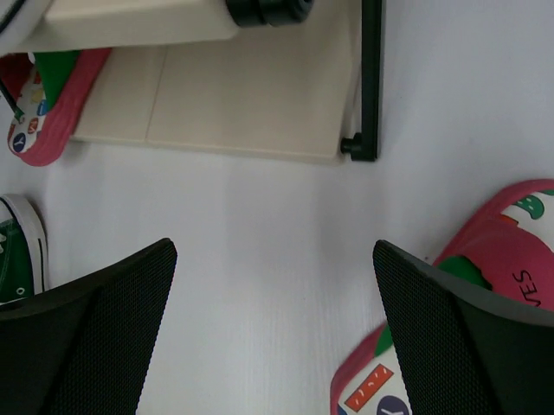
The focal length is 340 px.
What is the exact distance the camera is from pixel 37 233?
46.4 centimetres

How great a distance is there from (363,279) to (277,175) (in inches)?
5.18

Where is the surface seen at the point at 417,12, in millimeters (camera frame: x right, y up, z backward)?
(129, 181, -311)

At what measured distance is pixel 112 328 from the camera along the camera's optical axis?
0.094m

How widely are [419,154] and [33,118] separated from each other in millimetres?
442

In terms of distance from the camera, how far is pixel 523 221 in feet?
0.761

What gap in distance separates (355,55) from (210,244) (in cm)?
23.5

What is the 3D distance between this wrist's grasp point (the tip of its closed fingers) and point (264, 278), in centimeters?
19.5

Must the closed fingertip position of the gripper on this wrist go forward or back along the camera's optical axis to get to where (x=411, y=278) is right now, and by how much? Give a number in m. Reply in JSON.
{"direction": "back", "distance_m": 0.043}

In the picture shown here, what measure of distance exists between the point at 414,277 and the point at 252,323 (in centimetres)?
25.9

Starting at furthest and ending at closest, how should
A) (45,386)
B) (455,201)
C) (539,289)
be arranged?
(455,201) > (539,289) > (45,386)

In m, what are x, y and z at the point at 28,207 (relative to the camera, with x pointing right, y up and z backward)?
(-0.353, -0.001, -0.474)

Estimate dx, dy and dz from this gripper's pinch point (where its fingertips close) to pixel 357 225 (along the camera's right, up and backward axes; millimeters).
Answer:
(74, 2, -159)

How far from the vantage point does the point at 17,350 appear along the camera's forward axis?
60mm

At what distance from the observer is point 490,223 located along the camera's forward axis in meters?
0.231

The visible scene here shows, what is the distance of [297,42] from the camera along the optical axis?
0.327m

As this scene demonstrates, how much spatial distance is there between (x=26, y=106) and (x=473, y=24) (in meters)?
0.502

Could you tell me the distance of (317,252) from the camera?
320mm

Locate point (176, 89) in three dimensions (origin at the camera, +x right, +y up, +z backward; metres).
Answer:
(-0.115, 0.133, -0.380)

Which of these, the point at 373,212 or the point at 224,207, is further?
the point at 224,207

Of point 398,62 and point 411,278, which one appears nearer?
point 411,278

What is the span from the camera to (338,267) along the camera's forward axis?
0.310m

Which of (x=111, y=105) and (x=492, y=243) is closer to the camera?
(x=492, y=243)

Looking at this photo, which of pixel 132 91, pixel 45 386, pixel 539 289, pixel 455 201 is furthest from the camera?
pixel 132 91

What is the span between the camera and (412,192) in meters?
0.294

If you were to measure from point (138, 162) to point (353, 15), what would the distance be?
0.295 m

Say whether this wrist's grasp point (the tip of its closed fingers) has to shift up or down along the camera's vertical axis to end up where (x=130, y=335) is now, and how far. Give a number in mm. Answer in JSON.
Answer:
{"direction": "down", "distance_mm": 22}
